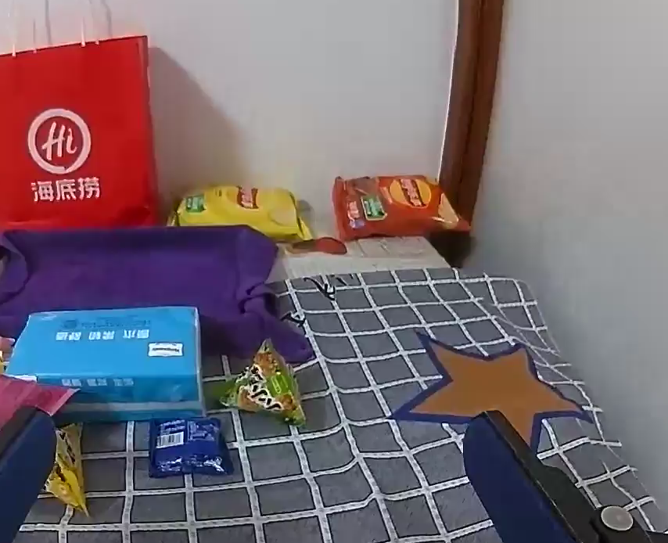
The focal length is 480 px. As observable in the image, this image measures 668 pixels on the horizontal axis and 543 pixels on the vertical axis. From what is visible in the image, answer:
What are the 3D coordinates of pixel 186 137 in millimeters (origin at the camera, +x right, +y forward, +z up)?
(-209, 655, 195)

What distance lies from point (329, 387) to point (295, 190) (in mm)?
412

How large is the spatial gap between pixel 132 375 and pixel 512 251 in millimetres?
553

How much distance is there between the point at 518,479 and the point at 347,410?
31.1 cm

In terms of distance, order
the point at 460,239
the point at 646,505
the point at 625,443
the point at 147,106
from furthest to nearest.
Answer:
the point at 460,239 → the point at 147,106 → the point at 625,443 → the point at 646,505

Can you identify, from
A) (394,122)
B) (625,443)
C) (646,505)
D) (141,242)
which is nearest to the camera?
(646,505)

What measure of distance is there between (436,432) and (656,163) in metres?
0.344

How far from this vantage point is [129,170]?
54.5cm

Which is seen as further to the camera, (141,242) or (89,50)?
(141,242)

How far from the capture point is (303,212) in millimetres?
751

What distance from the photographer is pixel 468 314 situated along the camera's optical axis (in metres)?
0.530

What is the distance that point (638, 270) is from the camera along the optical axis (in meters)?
0.443

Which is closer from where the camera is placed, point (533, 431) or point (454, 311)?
point (533, 431)

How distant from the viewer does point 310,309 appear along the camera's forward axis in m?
0.504

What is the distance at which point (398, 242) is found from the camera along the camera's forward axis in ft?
2.258

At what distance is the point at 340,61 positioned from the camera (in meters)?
0.657

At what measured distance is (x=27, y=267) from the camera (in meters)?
0.511

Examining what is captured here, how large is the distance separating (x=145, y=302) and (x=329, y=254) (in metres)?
0.251

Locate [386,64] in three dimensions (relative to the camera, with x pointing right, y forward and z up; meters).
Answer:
(0.085, 0.675, 0.308)

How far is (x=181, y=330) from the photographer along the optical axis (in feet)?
1.197

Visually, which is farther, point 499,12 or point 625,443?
point 499,12

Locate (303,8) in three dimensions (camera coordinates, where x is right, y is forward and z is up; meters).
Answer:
(-0.031, 0.602, 0.366)

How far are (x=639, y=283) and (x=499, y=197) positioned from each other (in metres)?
0.294
